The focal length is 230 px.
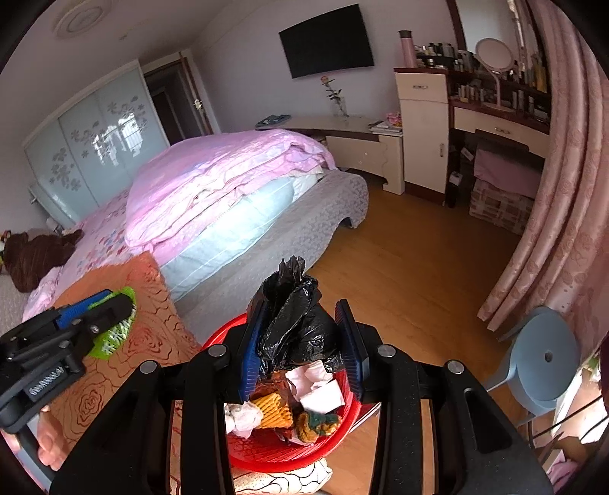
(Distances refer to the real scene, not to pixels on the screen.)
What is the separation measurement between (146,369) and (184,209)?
76.9cm

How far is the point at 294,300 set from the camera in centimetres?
10.3

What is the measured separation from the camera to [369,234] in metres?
1.16

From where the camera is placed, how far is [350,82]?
4.771 ft

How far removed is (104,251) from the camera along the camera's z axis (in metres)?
0.81

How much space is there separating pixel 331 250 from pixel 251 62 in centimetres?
247.4

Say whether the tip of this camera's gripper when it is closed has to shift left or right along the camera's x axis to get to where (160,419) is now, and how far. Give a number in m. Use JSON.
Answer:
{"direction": "left", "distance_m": 0.045}

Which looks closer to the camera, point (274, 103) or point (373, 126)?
point (373, 126)

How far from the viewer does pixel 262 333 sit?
9.5cm

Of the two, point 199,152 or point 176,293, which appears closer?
point 176,293

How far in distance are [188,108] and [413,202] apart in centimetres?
366.4

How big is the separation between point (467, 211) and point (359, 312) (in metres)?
0.90

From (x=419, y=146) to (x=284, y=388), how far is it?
128.0 cm

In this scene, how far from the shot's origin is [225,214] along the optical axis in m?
0.80

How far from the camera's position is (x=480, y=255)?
86.8 cm

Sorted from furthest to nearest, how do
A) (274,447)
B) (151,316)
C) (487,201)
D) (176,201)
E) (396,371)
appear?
1. (487,201)
2. (176,201)
3. (151,316)
4. (274,447)
5. (396,371)

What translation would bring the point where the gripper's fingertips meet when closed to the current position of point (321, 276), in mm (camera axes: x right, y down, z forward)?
(82, 78, 908)

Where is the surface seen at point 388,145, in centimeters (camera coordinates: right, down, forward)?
(50.2, -61.5, 121.3)

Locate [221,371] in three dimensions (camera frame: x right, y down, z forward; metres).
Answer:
(-0.028, 0.042, 0.071)

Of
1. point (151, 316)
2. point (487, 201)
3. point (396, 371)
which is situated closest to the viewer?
point (396, 371)

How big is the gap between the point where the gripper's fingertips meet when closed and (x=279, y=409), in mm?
182

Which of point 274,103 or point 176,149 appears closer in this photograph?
point 176,149

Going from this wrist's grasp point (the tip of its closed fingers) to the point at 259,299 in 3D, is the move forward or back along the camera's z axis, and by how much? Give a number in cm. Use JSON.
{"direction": "back", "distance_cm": 1.9}

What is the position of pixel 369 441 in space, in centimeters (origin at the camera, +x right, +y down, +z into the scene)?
(19.9, 57.0, 50.7)

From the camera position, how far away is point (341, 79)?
1.48m

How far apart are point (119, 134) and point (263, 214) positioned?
3335 millimetres

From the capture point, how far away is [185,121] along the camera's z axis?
320.6 centimetres
